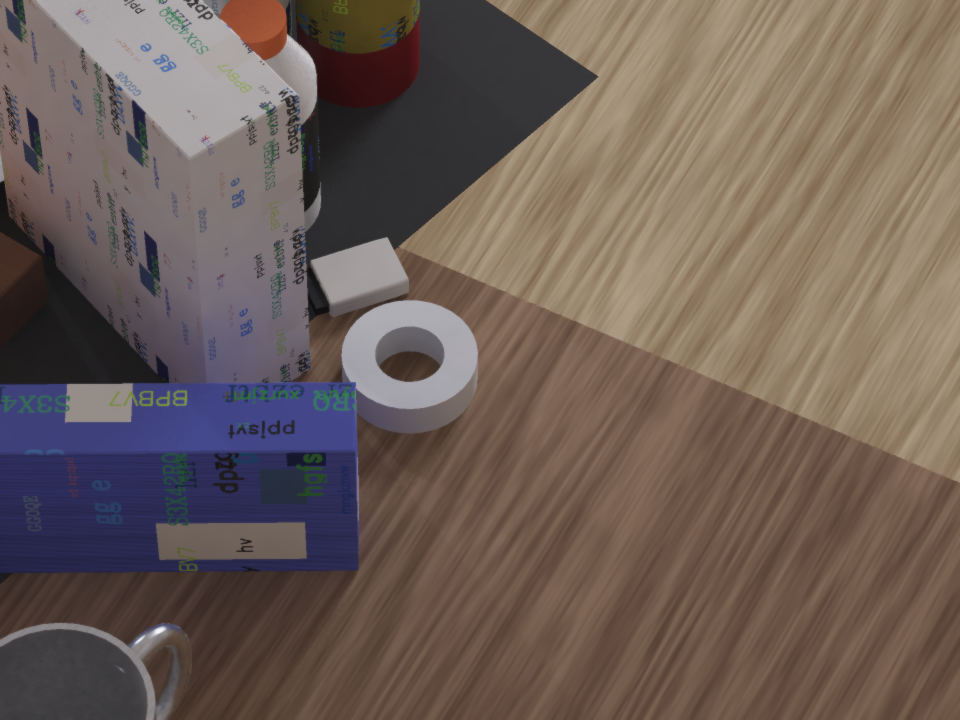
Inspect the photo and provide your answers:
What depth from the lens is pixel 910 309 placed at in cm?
271.3

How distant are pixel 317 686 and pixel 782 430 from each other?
9.92 inches

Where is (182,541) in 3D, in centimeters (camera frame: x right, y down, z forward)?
(-13.1, 8.0, 170.7)

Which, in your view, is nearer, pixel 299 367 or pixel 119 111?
pixel 119 111

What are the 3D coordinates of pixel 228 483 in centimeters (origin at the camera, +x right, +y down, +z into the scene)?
(-10.9, 5.3, 167.2)

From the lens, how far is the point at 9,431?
5.442 ft

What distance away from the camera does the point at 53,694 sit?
5.330 ft

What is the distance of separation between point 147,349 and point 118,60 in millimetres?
182

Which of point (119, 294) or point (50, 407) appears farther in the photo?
point (119, 294)

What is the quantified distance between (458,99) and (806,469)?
272mm

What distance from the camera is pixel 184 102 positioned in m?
1.637

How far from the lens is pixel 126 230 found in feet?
5.660

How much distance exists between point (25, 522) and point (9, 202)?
206mm

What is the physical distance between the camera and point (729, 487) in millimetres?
1758

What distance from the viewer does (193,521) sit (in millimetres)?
1694

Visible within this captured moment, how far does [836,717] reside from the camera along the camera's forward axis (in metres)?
1.685

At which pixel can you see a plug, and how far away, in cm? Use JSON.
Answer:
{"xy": [355, 278], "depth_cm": 181.4}
